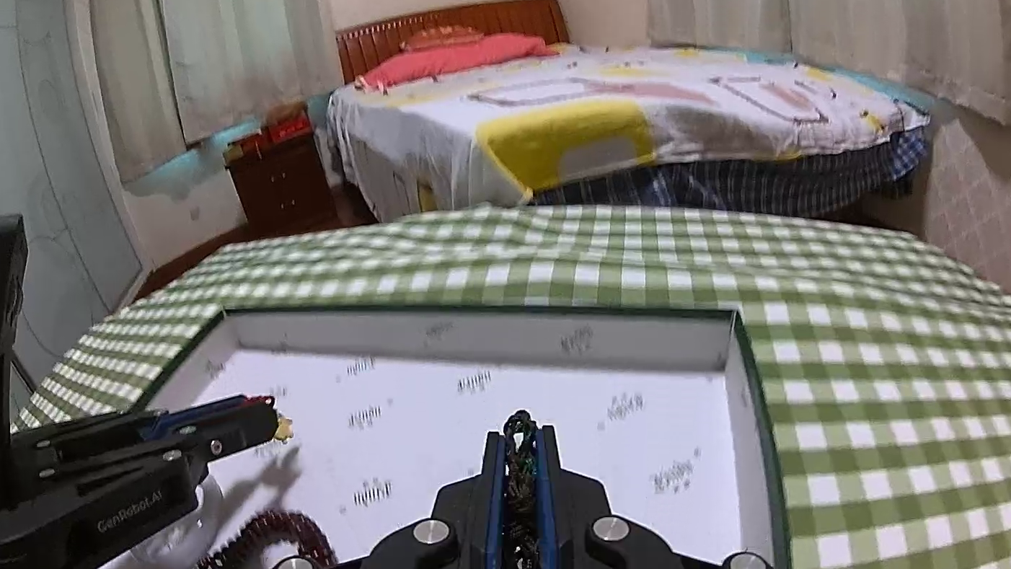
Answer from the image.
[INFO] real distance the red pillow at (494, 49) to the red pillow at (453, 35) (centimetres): 22.8
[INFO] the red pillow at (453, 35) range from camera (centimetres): 178.4
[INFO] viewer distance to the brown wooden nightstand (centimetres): 181.2
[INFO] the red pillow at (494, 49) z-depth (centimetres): 178.0
